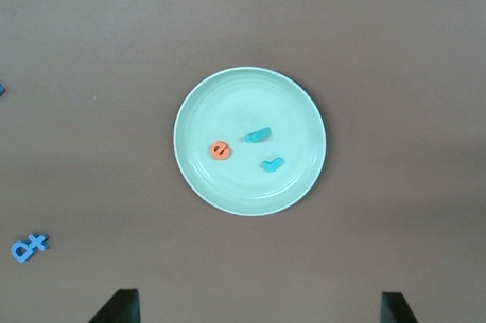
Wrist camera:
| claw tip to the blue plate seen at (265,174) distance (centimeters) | 39.7 |
